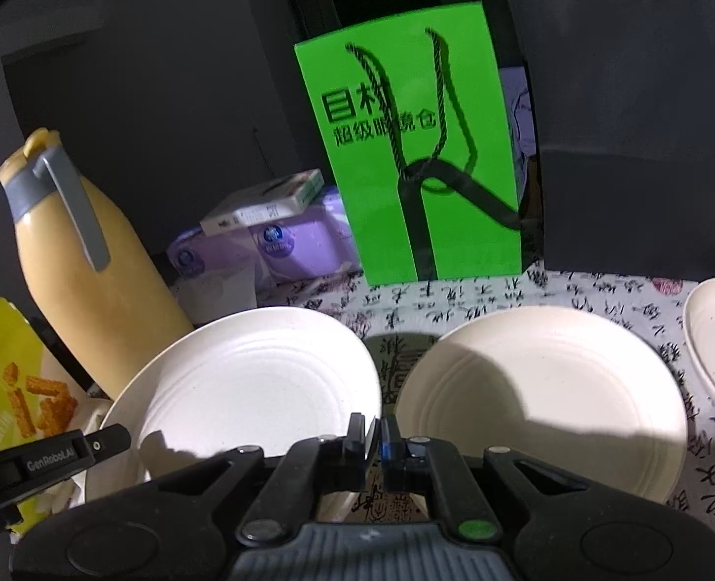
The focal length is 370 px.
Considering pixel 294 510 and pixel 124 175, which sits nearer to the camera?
pixel 294 510

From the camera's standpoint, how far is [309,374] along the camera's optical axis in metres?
0.192

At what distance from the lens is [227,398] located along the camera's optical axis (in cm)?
19.4

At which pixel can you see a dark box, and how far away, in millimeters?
[642, 177], 255 millimeters

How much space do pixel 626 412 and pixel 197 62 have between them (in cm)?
303.2

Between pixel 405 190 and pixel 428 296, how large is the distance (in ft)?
0.372

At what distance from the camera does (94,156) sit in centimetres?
261.0

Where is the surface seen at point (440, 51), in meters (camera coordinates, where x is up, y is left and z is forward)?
(0.212, -0.069, 0.264)

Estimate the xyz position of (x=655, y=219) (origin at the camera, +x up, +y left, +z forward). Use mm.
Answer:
(81, -289, 268)

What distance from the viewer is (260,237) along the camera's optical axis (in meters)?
0.444

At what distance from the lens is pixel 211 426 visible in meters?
0.183

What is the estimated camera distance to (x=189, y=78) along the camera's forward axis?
7.401 ft

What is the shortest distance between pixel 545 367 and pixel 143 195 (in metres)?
3.475

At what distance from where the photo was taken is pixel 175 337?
1.245 ft

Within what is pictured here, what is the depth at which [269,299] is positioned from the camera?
0.467 metres

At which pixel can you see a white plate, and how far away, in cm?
(252, 384), 19.7 cm

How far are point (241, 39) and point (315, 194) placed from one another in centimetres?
249.8

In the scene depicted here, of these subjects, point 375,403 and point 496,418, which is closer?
point 375,403

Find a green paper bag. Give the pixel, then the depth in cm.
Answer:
(420, 153), 32.6 cm
